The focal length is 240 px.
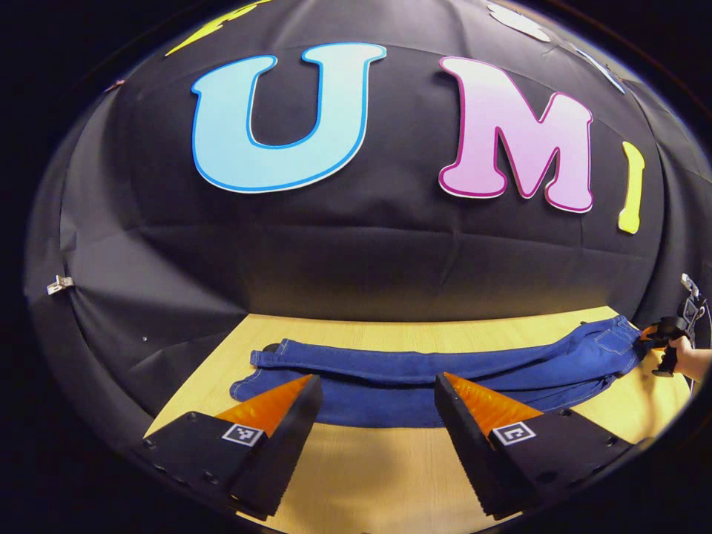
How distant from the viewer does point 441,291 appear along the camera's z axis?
445mm

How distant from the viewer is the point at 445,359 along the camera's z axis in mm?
381

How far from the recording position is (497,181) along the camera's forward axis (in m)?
0.295

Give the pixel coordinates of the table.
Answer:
[387, 475]

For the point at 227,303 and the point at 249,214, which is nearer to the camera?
the point at 249,214

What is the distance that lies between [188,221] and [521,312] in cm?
77.5

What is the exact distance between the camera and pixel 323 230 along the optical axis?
1.222 feet

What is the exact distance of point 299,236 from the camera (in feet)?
1.265

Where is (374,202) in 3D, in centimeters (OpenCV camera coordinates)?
(2.7, -10.7, 33.6)

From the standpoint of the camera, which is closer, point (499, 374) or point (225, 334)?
point (499, 374)

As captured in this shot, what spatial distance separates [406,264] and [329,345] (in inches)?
9.64

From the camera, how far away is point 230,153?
0.292 metres

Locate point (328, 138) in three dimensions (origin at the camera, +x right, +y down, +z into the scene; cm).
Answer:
(-4.2, -20.2, 28.4)

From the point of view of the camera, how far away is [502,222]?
336 millimetres

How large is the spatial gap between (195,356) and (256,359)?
11.20 inches

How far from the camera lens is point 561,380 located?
0.828 ft

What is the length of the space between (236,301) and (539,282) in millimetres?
711

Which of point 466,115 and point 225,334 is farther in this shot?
point 225,334
